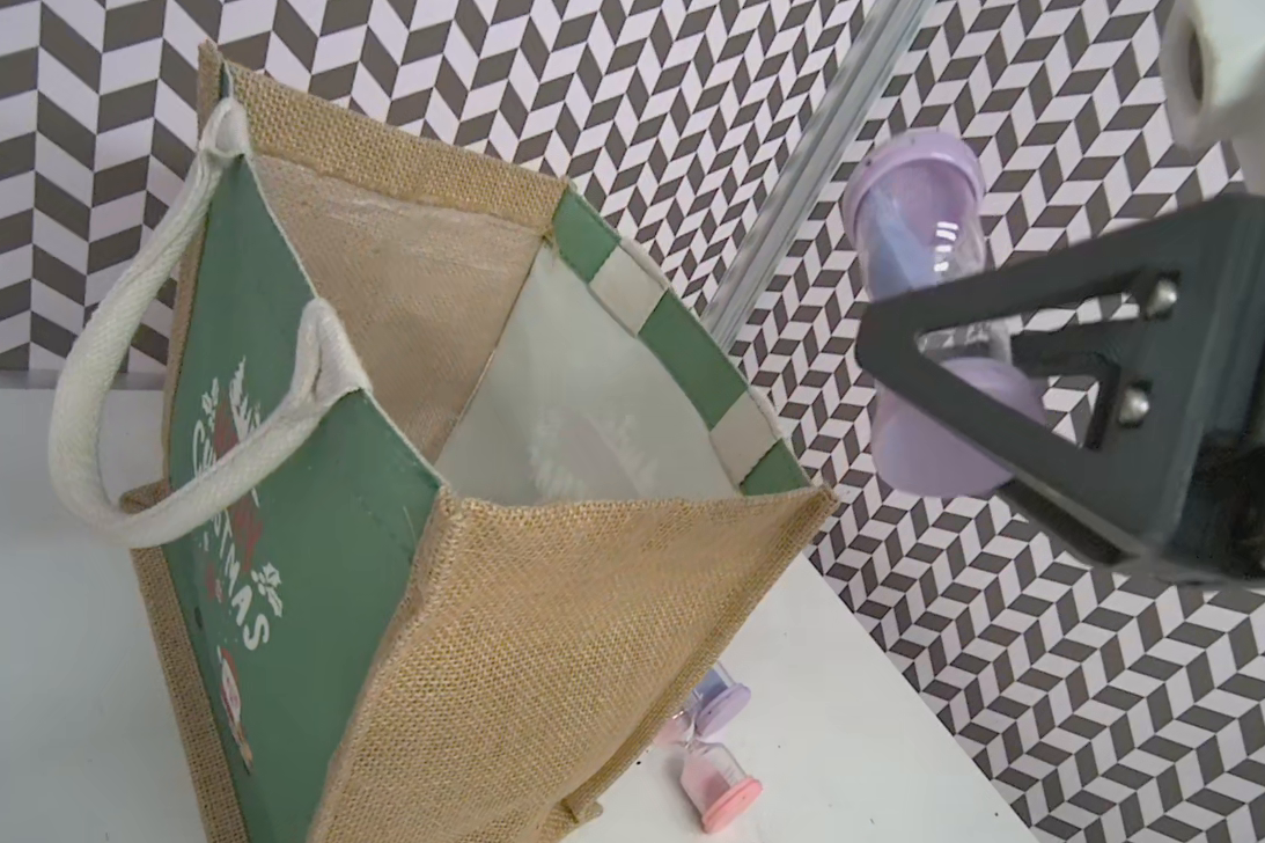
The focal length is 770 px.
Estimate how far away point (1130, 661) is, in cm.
63.2
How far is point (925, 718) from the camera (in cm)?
66.8
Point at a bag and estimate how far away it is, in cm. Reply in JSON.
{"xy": [483, 506], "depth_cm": 20.0}
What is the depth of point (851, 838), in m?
0.526
